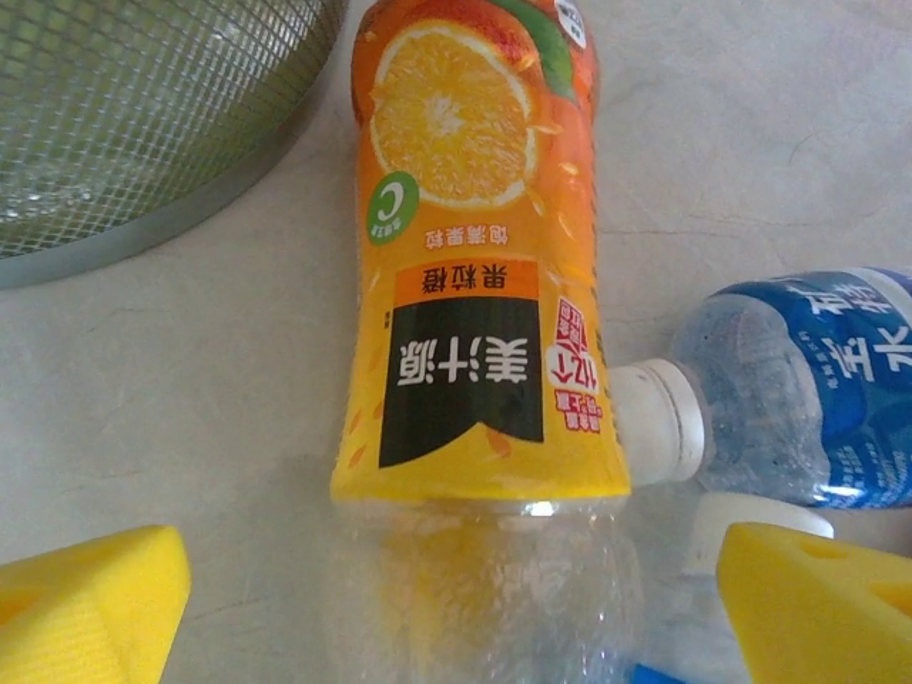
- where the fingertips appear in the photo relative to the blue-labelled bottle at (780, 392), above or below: Below
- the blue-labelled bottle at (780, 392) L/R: Right
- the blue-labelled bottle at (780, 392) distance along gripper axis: 40 mm
